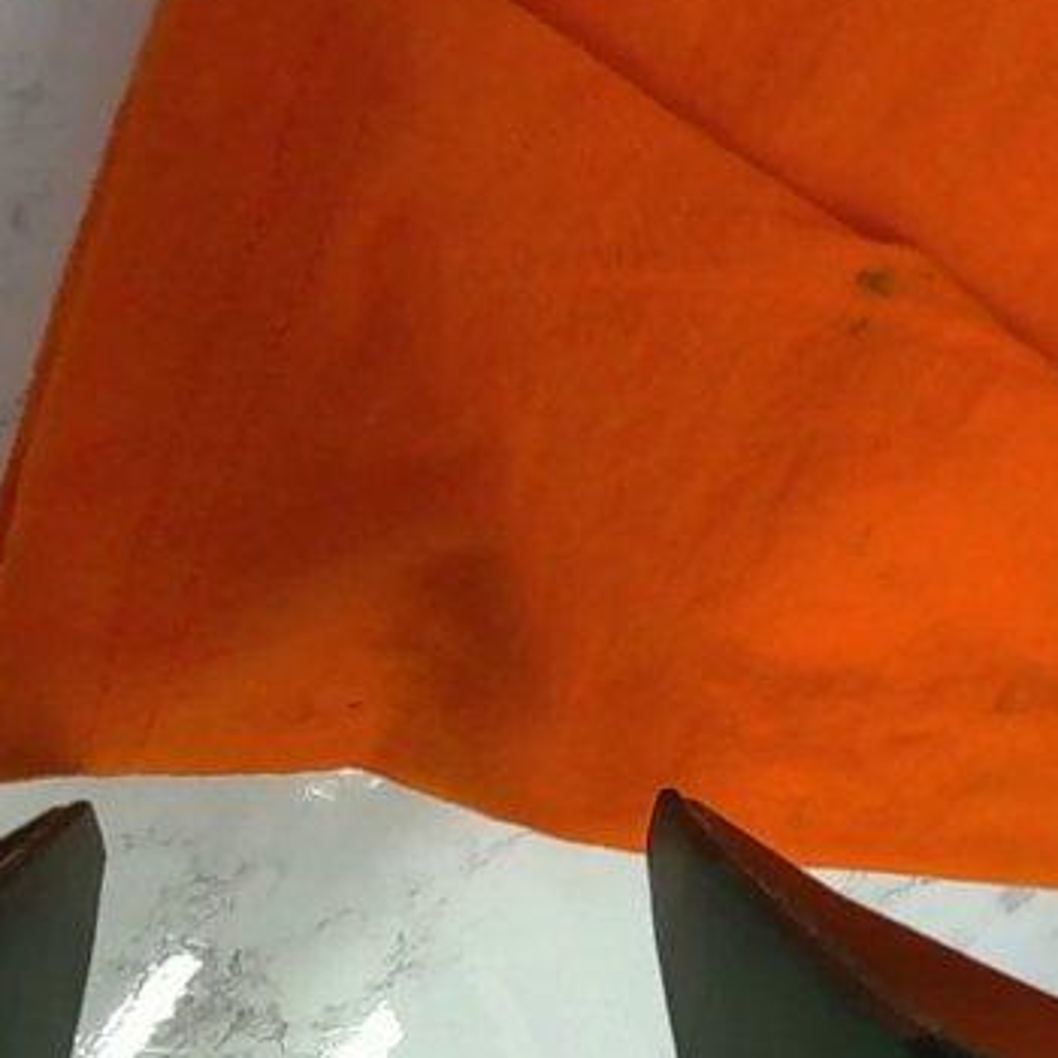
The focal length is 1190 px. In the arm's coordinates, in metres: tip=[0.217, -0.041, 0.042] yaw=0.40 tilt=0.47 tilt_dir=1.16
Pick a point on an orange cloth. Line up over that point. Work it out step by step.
Orange cloth: pixel (757, 385)
Spot straight below the gripper: (301, 718)
Offset right in the image ≈ 0.069 m
Offset up in the image ≈ 0.042 m
Image right, in the arm's axes = (cos(yaw), sin(yaw)) = (cos(0.40), sin(0.40)) = (0.921, 0.389)
Image up, in the arm's axes = (-sin(yaw), cos(yaw)) = (-0.389, 0.921)
Move = offset right × image right + offset up × image up = 0.069 × (0.921, 0.389) + 0.042 × (-0.389, 0.921) = (0.047, 0.066) m
Target = tip + move = (0.217, -0.041) + (0.047, 0.066) = (0.264, 0.025) m
Distance to move = √(0.047² + 0.066²) = 0.081 m
Lined up to begin with (within 0.02 m)? 0.081 ≥ 0.02, so no
